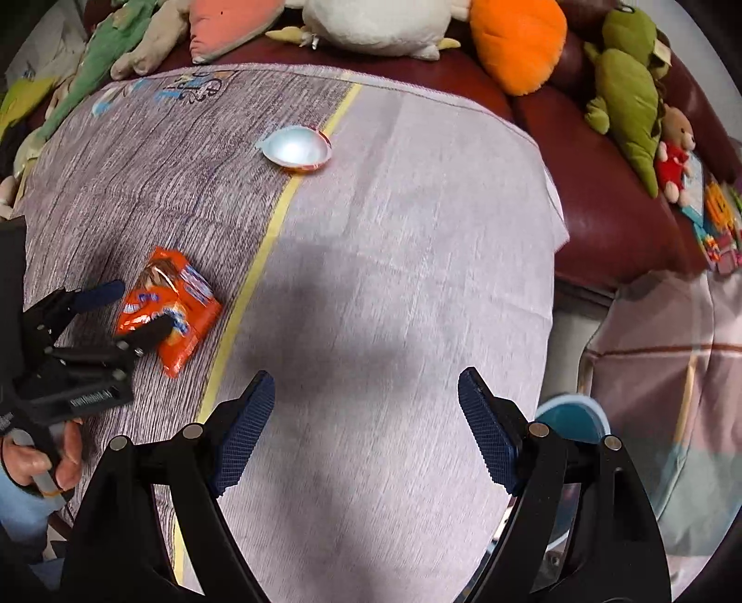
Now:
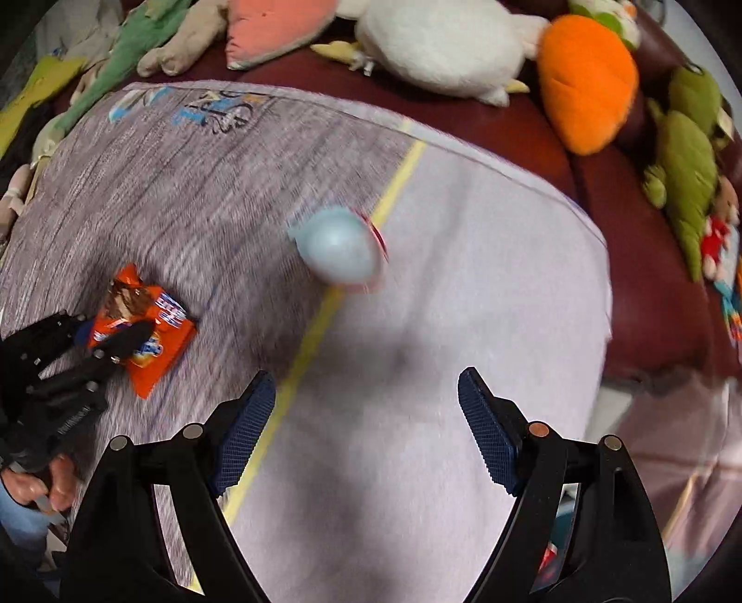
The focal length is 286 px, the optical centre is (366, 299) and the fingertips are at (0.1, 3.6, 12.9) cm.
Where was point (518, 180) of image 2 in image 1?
[443, 101]
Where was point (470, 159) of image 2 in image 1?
[399, 91]
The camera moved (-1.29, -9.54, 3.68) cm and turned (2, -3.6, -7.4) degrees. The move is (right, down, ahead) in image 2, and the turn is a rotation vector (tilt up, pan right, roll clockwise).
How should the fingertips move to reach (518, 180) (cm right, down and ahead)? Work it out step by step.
In image 1: (443, 101)
Lens distortion: too large to triangulate
Depth by eye ≈ 24.0 cm
Right of the camera ≈ 15.3 cm
Down from the camera ≈ -11.9 cm
From the fingertips = (right, down, depth) - fingertips = (15.3, -11.9, 24.0) - (0.1, 3.6, 12.9) = (15.2, -15.5, 11.1) cm
Would the fingertips close on that exact spot? no
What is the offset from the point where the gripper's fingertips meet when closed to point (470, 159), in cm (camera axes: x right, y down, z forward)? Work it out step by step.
In image 1: (399, 91)
Lens distortion: too large to triangulate
Depth by eye ≈ 24.5 cm
Right of the camera ≈ 10.2 cm
Down from the camera ≈ -13.8 cm
From the fingertips = (right, down, depth) - fingertips = (10.2, -13.8, 24.5) - (0.1, 3.6, 12.9) = (10.1, -17.4, 11.6) cm
Would the fingertips close on that exact spot? no
